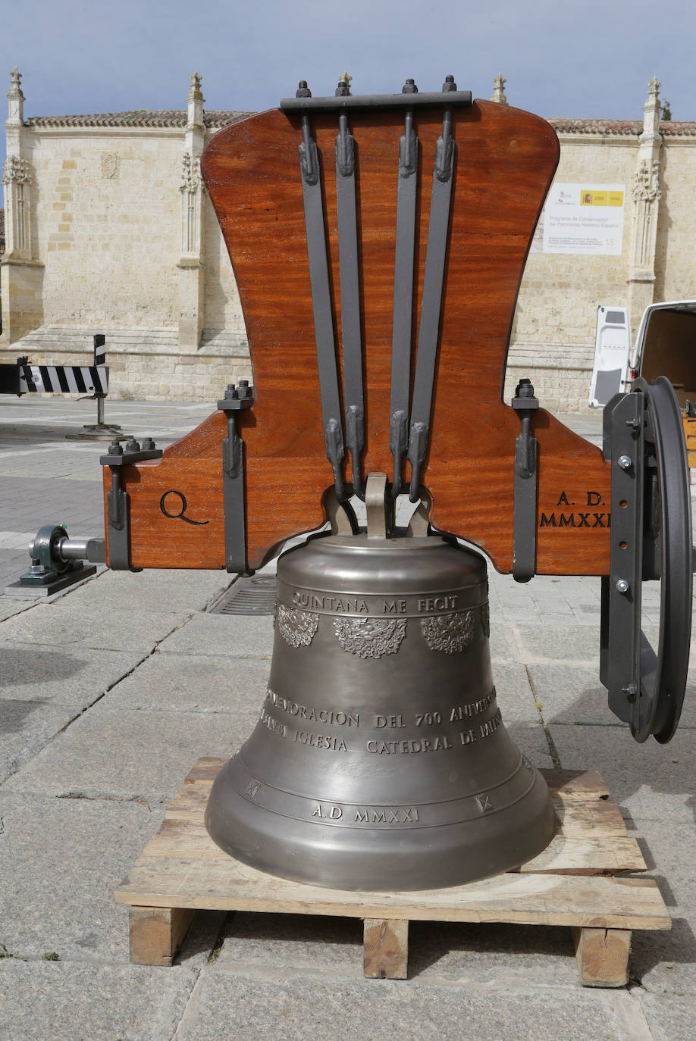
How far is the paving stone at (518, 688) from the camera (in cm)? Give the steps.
Edges: (505, 662), (524, 725)
Actual span ≈ 29.1 cm
Span in the image = √((524 − 505)² + (725 − 662)²) = 66 px
Focal length ≈ 940 px
Distance = focal length × actual span / span in the image = 940 × 29.1 / 66 = 414.5 cm
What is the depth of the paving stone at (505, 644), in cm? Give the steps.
Edges: (498, 619), (504, 665)
Actual span ≈ 24.1 cm
Span in the image = √((504 − 498)² + (665 − 619)²) = 46 px
Distance = focal length × actual span / span in the image = 940 × 24.1 / 46 = 492.5 cm
